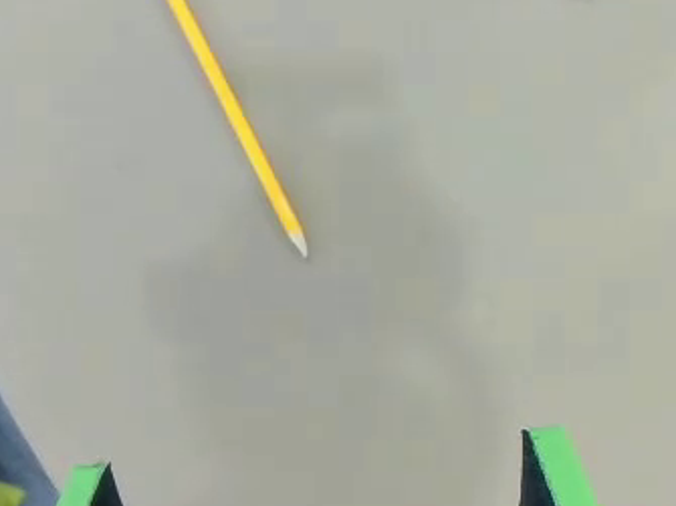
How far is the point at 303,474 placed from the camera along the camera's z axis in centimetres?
41.0

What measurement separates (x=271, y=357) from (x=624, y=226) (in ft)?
0.683

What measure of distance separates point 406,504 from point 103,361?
19.5cm

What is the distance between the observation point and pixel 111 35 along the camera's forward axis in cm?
37.7

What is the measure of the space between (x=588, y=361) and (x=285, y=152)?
0.670 ft

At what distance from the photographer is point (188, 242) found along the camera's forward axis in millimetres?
393

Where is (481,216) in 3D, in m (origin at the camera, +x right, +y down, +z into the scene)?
(0.076, -0.019, 0.385)

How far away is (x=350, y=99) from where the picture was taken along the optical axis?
37.9cm

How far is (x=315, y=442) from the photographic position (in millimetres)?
407

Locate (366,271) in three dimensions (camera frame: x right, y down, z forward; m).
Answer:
(0.015, 0.010, 0.392)

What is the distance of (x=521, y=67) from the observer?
1.223 feet

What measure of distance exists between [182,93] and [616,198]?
9.52 inches

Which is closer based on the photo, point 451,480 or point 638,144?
point 638,144

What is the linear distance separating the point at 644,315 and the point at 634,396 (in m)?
0.048

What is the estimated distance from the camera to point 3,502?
1341 mm

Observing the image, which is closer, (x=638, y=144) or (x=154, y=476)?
(x=638, y=144)

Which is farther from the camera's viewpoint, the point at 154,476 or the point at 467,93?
the point at 154,476

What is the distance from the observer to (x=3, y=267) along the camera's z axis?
39.8 cm

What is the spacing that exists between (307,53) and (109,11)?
0.113 m

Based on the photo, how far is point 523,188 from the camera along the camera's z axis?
1.254 feet

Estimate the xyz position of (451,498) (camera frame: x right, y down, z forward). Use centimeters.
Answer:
(6.7, 14.4, 41.0)
